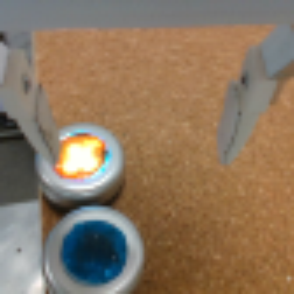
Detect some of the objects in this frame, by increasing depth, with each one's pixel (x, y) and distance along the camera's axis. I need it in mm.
1. round silver metal container: [57, 278]; 228 mm
2. round silver metal container: [61, 190]; 268 mm

